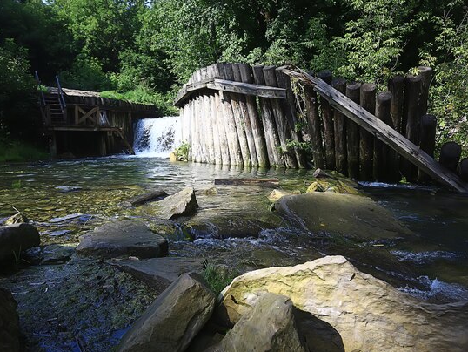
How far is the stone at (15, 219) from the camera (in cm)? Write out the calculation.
Edge pixels: (4, 223), (29, 220)
Actual size ≈ 26.2 cm
Size in pixels = √((29 − 4)² + (223 − 220)²) = 25 px
Focal length ≈ 360 px
Distance from the camera = focal length × actual size / size in pixels = 360 × 26.2 / 25 = 377.3 cm
